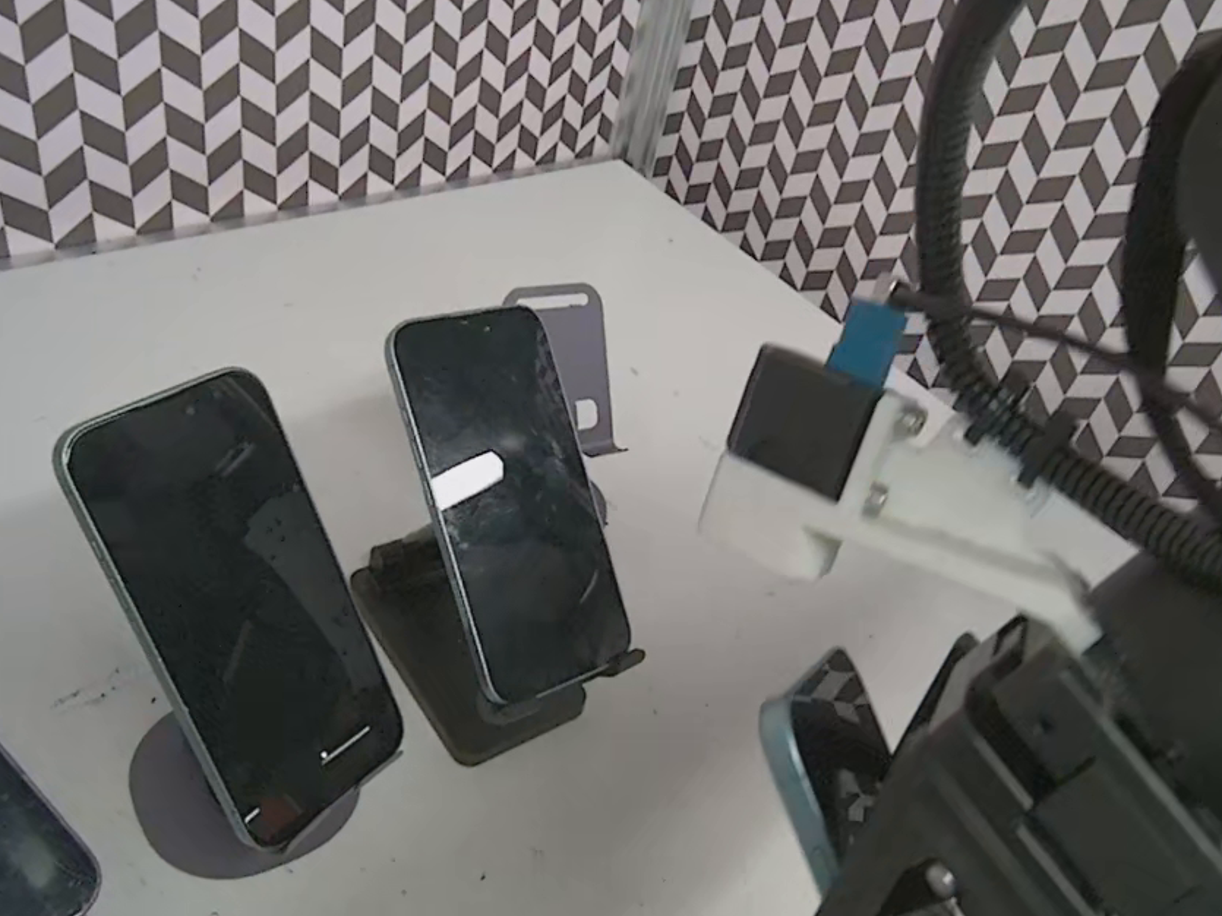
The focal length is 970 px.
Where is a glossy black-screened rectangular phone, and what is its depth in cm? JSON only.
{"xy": [471, 369], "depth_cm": 39.6}
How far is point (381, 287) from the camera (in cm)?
66.0
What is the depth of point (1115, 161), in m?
0.681
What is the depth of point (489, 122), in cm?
81.3
